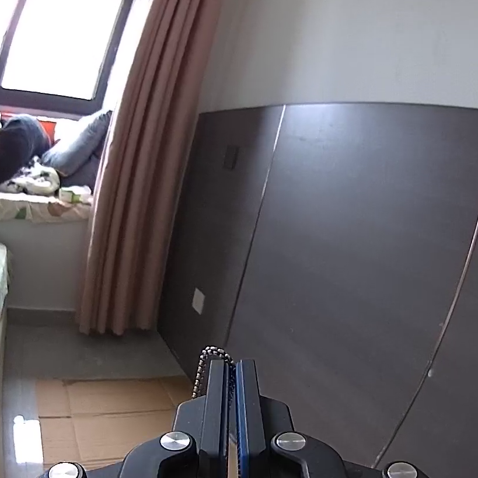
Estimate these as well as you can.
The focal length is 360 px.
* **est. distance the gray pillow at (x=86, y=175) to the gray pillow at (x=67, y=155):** 6.7 in
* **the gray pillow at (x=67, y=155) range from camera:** 66.2 in
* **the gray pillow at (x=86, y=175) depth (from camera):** 66.3 in
